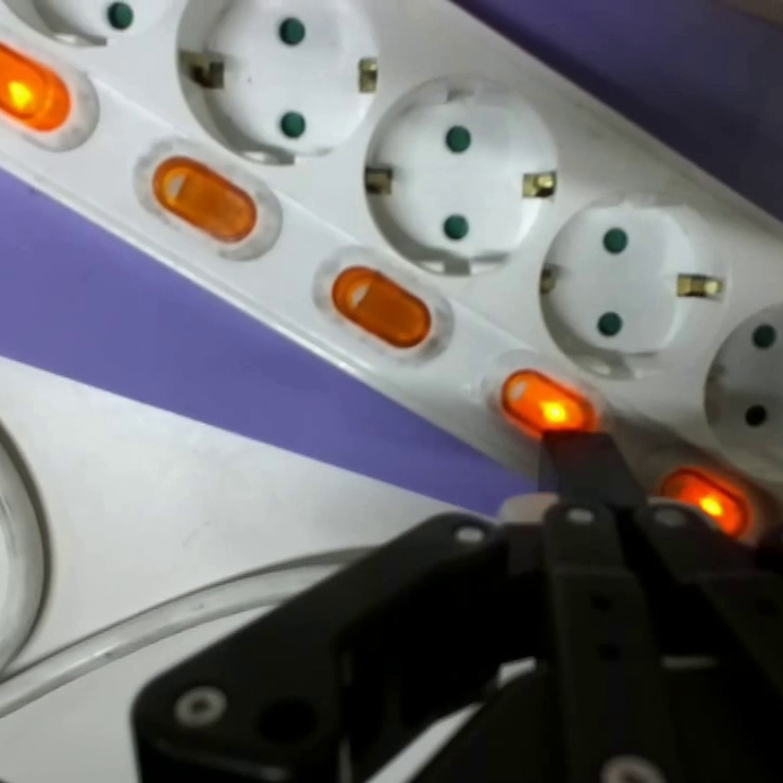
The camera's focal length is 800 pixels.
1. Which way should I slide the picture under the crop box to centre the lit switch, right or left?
Left.
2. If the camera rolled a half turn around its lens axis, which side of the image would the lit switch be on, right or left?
Left.
